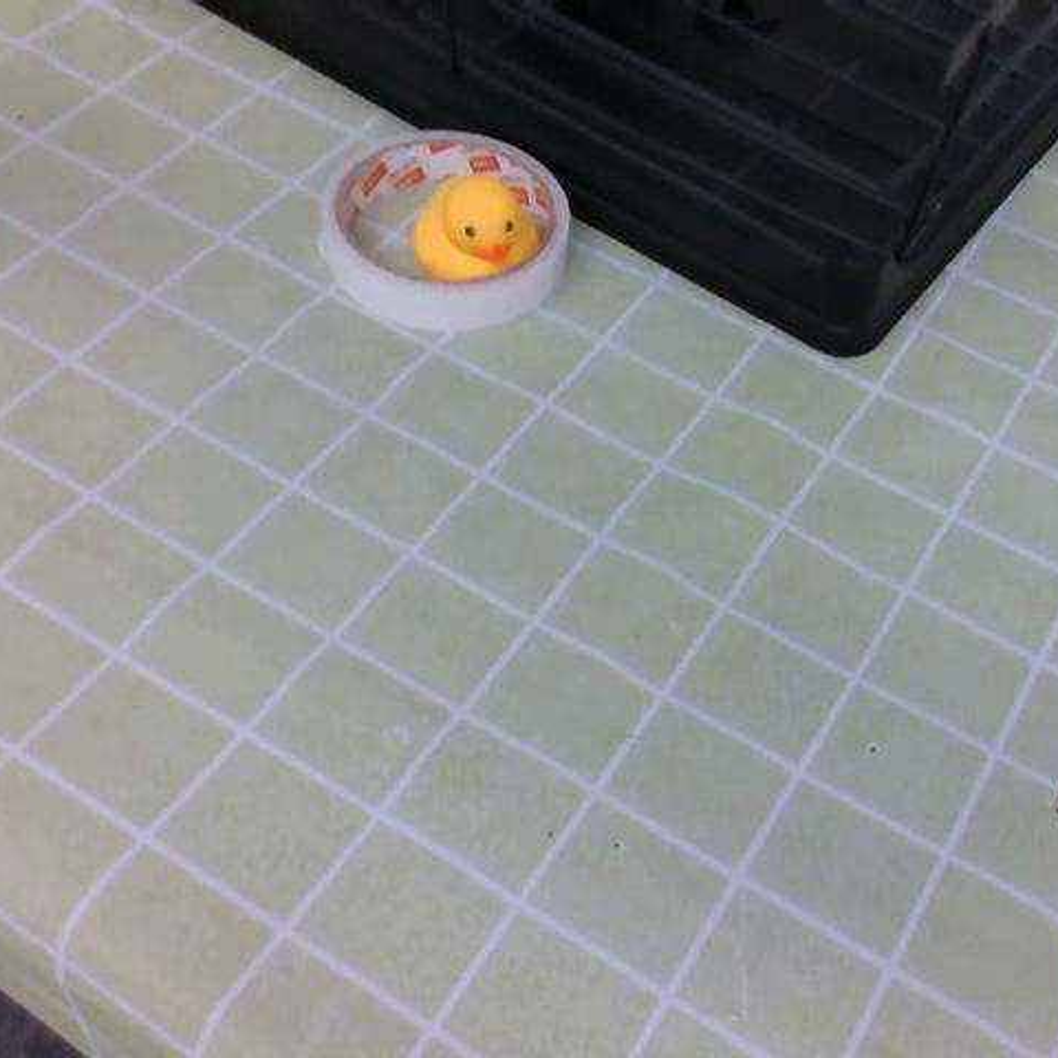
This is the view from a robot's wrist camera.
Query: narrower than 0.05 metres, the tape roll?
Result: no
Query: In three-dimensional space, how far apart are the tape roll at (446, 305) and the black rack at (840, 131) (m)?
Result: about 0.20 metres
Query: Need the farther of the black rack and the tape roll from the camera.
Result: the black rack
